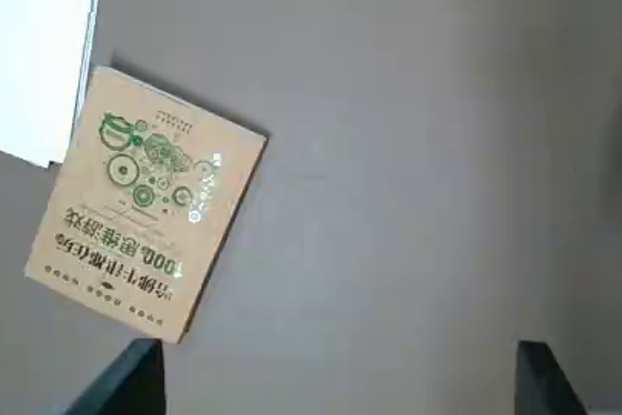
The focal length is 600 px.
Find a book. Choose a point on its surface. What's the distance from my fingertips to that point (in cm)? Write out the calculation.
Where the fingertips would meet: at (344, 349), depth ~ 15.6 cm
Book: at (155, 171), depth ~ 56.7 cm
Ahead = object depth - fingertip depth = 56.7 - 15.6 = 41.1 cm
Right of the fingertips ~ -20.1 cm
Down from the fingertips ~ -3.6 cm
Distance = sqrt(ahead**2 + right**2 + down**2) = sqrt(41.1**2 + (-20.1)**2 + (-3.6)**2) = 45.9 cm
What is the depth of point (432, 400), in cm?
60.8
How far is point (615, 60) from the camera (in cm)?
54.1
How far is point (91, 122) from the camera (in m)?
0.564
